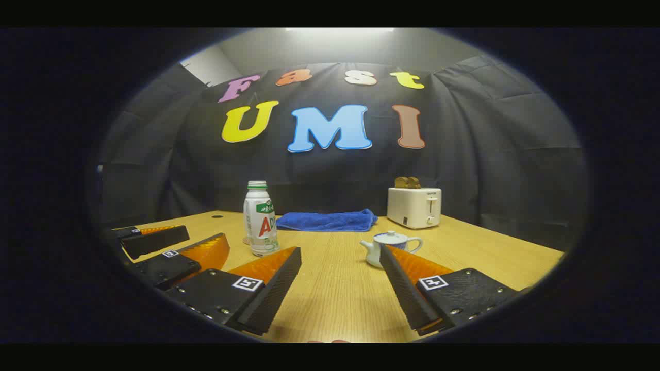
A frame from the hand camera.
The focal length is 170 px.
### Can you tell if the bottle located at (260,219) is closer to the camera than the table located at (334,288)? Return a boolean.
False

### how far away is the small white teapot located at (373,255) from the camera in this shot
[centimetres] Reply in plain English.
The distance from the camera to the small white teapot located at (373,255) is 27.2cm.

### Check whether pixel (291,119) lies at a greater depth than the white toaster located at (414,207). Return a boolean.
True

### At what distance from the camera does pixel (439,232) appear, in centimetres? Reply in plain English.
The camera's distance to pixel (439,232) comes out to 42.0cm.

